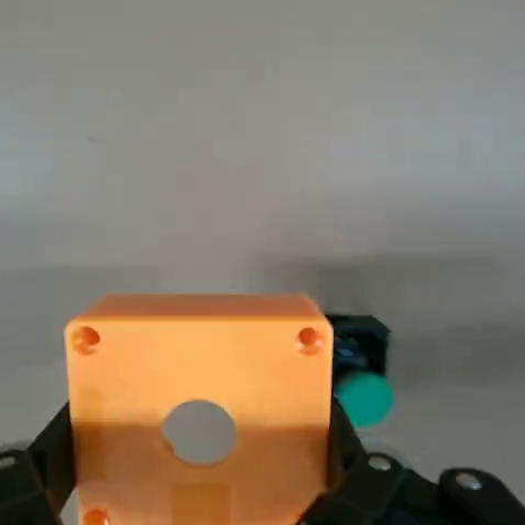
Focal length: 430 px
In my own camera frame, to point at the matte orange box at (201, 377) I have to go up.
